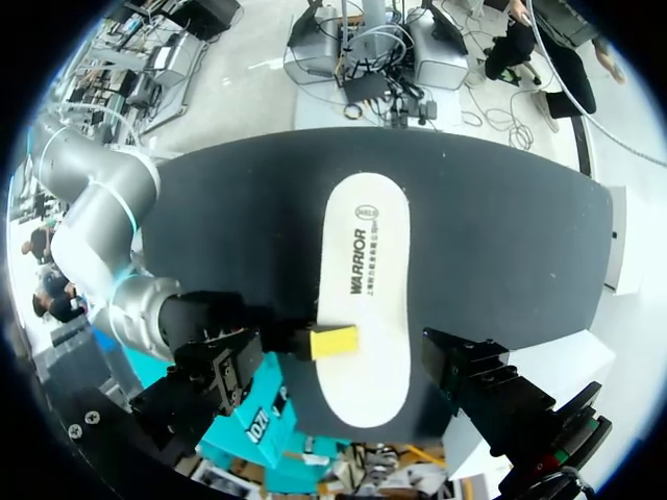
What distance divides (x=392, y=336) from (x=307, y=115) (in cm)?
106.3

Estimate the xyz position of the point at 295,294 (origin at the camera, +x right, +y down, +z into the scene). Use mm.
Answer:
(-72, 62, 349)

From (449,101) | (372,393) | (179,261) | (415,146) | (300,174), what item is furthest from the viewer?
(449,101)

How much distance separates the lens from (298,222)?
0.323 metres

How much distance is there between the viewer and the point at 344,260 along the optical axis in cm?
17.0

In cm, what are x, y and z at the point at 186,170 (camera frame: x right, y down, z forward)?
(-31.4, -17.5, 34.3)

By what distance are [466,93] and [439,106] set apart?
29.8 centimetres

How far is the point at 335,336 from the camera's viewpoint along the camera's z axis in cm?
16.2

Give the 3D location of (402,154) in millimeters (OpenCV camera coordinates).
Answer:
(88, -143, 277)

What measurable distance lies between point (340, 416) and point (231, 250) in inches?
12.21

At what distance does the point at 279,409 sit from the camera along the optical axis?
1.174 ft

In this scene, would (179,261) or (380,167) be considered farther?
(179,261)

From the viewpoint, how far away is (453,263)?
29.6cm

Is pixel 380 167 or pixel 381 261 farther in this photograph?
pixel 380 167

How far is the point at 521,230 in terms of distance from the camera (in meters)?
0.263

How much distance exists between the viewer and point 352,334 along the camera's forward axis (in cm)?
16.9

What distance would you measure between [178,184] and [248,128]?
90.3 cm

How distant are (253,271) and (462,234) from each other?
0.337m

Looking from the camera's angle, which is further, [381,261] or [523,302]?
[523,302]

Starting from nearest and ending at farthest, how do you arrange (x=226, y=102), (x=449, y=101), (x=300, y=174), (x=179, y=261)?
(x=300, y=174) → (x=179, y=261) → (x=449, y=101) → (x=226, y=102)

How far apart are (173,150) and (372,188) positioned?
1746 millimetres

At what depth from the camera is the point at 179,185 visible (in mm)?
353

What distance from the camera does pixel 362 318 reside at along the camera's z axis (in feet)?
0.561
